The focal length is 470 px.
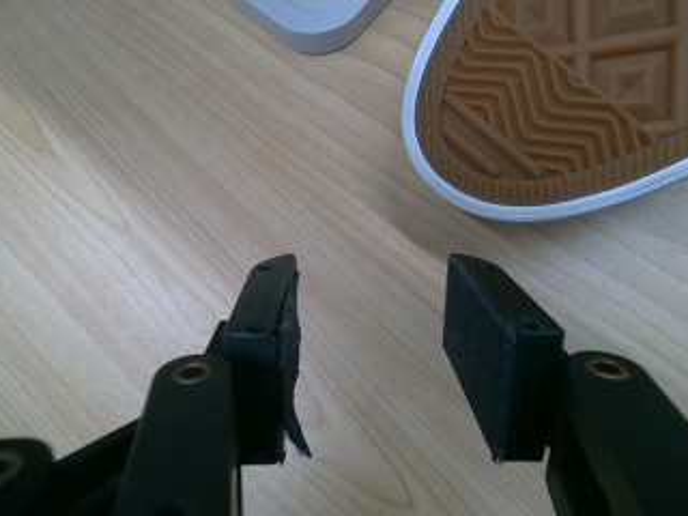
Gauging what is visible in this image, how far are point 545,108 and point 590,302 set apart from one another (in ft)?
0.232

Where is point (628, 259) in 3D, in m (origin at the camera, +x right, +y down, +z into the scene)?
(0.099, 0.000, 0.164)

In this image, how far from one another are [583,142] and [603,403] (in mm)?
91

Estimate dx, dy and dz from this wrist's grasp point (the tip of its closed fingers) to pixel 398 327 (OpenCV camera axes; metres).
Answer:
(0.013, 0.018, 0.054)

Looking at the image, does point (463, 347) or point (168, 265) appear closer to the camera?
point (463, 347)

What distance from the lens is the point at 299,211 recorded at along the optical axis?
176mm

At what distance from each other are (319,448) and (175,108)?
0.143 meters

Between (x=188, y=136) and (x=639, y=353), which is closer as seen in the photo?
(x=639, y=353)

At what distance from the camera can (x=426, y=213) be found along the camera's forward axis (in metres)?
0.172

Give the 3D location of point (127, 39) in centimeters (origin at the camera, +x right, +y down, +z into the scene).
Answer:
(-9.2, -9.3, 19.6)

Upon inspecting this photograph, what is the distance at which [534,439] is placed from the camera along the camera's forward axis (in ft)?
0.250

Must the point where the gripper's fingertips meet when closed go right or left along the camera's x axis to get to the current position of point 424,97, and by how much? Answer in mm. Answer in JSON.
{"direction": "right", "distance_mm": 18}

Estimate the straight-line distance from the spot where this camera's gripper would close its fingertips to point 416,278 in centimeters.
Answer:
5.9

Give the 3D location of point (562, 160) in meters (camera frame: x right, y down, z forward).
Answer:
(0.062, -0.028, 0.133)

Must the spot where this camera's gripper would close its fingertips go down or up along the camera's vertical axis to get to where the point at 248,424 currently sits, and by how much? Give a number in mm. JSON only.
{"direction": "down", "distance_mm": 21}

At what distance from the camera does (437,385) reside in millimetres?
162

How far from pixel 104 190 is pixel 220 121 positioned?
0.054m

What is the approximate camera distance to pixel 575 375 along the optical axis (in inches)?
2.69

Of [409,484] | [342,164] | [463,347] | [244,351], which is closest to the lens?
[244,351]

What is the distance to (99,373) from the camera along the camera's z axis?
0.563 feet

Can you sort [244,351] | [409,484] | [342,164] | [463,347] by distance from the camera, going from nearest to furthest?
[244,351], [463,347], [409,484], [342,164]

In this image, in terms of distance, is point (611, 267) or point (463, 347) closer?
point (463, 347)

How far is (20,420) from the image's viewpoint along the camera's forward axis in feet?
0.560

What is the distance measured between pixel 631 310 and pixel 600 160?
0.061m

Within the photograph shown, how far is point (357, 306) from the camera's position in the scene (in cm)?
16.9

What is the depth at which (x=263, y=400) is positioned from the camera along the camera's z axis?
0.075m
